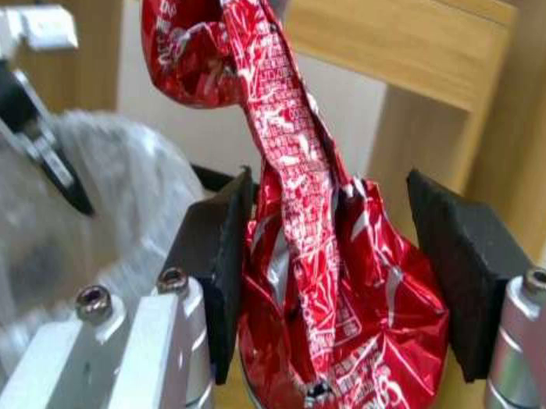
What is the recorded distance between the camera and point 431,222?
0.110 meters

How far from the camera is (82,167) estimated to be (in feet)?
1.220

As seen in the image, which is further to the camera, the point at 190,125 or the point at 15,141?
the point at 190,125

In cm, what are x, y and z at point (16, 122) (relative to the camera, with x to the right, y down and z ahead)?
(-21.5, -5.2, 33.4)

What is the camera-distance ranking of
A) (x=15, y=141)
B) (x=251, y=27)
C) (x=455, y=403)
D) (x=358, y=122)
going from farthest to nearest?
(x=358, y=122) → (x=455, y=403) → (x=15, y=141) → (x=251, y=27)

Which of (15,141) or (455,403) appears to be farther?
(455,403)

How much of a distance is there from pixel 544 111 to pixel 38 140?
0.519 m

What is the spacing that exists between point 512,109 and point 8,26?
54.2cm

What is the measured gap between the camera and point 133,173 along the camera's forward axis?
363mm

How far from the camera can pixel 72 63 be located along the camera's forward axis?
2.051 ft

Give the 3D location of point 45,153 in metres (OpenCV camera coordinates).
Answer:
(-0.201, -0.034, 0.350)

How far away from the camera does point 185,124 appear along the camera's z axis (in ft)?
3.750

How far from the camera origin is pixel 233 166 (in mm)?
1169

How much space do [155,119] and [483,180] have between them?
2.992ft

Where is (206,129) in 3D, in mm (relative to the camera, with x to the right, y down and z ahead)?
(-195, -167, 1141)

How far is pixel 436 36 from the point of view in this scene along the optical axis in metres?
0.397

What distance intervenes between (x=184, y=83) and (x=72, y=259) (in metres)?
0.331

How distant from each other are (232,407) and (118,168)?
320 millimetres

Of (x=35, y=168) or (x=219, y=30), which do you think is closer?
(x=219, y=30)

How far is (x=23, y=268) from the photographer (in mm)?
374

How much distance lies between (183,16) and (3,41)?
28.3 cm

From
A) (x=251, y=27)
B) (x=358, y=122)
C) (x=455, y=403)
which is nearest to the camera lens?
(x=251, y=27)

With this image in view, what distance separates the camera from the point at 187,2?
4.47 inches
